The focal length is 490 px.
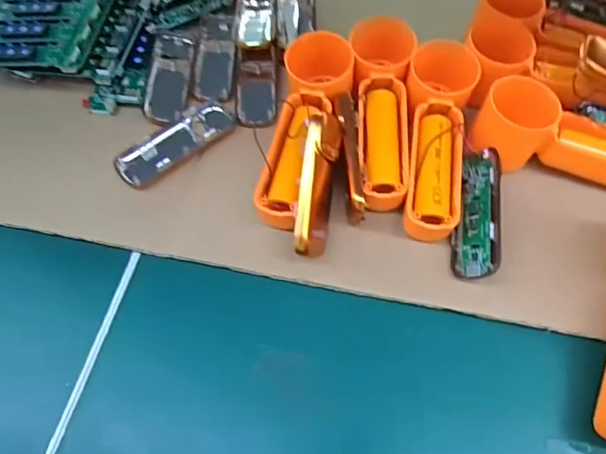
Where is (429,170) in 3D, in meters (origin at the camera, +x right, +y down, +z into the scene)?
(0.076, -0.034, 0.290)

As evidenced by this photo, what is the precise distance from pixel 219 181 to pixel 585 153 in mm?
238

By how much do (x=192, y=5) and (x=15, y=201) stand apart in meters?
0.21

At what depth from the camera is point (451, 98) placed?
11.97 inches

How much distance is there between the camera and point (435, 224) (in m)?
0.28

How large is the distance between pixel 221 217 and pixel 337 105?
0.11 metres

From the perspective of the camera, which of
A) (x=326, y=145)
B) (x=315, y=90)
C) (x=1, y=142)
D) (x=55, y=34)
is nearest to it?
(x=326, y=145)

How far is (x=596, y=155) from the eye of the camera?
0.30 m

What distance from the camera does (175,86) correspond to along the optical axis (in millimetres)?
358

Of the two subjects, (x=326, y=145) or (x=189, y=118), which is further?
(x=189, y=118)

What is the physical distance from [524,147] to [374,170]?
101mm

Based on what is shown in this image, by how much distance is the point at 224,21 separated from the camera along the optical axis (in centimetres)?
38.6

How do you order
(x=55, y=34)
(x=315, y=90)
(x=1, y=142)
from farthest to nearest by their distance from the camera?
(x=1, y=142) → (x=55, y=34) → (x=315, y=90)

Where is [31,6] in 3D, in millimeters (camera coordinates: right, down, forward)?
(-195, -159, 363)

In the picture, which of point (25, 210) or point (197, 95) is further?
point (25, 210)

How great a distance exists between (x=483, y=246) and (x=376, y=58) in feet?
0.47

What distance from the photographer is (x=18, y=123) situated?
40.9 centimetres

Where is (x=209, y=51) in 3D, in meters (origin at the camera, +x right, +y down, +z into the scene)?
(-0.070, -0.132, 0.373)

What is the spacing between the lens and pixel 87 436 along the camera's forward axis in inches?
10.59

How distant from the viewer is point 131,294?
300 mm

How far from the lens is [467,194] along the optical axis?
29.6cm

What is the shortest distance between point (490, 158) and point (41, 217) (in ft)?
1.19

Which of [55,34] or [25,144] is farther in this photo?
[25,144]
